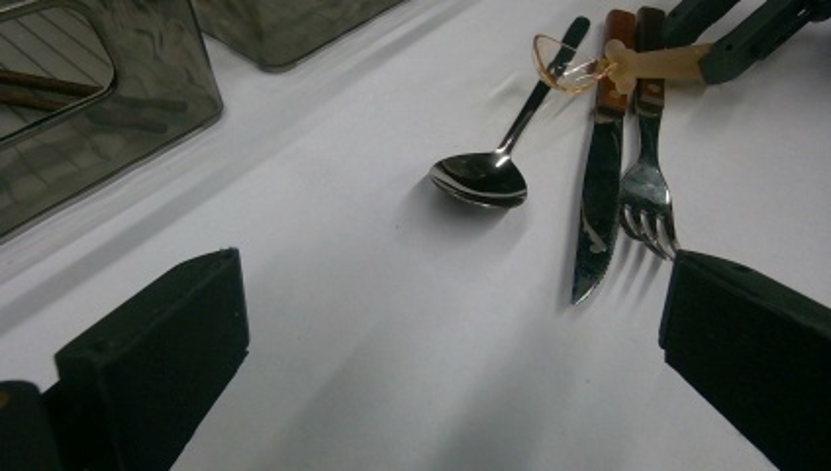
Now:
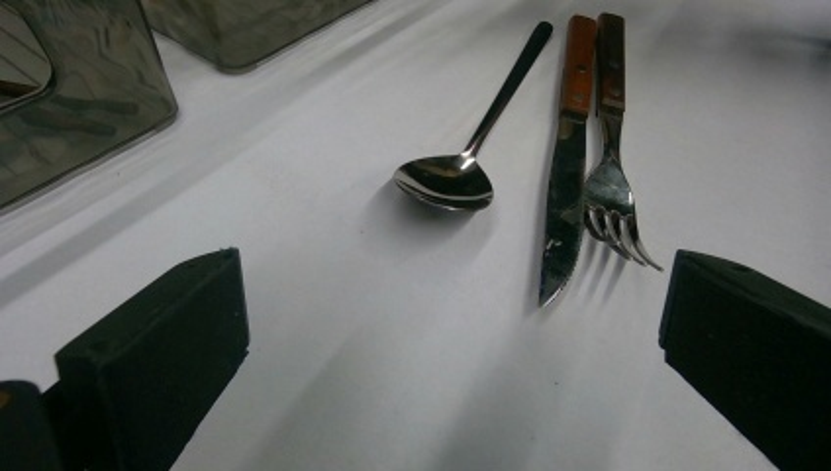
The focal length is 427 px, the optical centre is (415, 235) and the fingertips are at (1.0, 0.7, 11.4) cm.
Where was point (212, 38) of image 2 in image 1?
[255, 38]
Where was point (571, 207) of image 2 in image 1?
[605, 205]
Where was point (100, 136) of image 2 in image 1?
[153, 133]
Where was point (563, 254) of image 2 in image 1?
[596, 252]
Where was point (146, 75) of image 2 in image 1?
[194, 75]
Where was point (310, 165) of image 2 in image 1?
[348, 161]
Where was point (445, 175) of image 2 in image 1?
[480, 172]
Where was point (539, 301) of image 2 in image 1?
[572, 298]
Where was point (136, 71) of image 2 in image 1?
[185, 72]
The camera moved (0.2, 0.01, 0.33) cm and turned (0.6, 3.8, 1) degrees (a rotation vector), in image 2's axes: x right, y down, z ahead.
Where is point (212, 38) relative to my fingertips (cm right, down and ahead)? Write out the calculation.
In image 1: (255, 38)
Lens distortion: small
With the camera's turn undone = (255, 38) rotated by (-0.6, -3.8, -1) degrees = (219, 41)
Disparity in x = 219 - 212 = 7 px, too small to triangulate
Depth by eye ≈ 18.3 cm
Right of the camera = (x - centre x) · depth / focal length = (212 - 415) · 18.3 / 427 = -8.7 cm
Down from the camera = (y - centre y) · depth / focal length = (38 - 235) · 18.3 / 427 = -8.4 cm
From the fingertips = (right, down, depth) - fingertips = (-8.7, -8.4, 18.3) - (1.0, 0.7, 11.4) = (-9.7, -9.1, 6.9) cm
Would closing now pinch that exact spot? no
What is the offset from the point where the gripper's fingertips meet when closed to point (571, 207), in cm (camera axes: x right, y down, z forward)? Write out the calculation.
In image 1: (605, 205)
Lens distortion: small
With the camera's turn undone = (605, 205) rotated by (-0.6, -3.8, -1) degrees = (571, 207)
Disparity in x = 571 - 571 = 0 px, too small to triangulate
Depth by eye ≈ 16.6 cm
Right of the camera = (x - centre x) · depth / focal length = (571 - 415) · 16.6 / 427 = 6.1 cm
Down from the camera = (y - centre y) · depth / focal length = (207 - 235) · 16.6 / 427 = -1.1 cm
From the fingertips = (right, down, depth) - fingertips = (6.1, -1.1, 16.6) - (1.0, 0.7, 11.4) = (5.1, -1.8, 5.2) cm
Would closing now pinch that exact spot? no
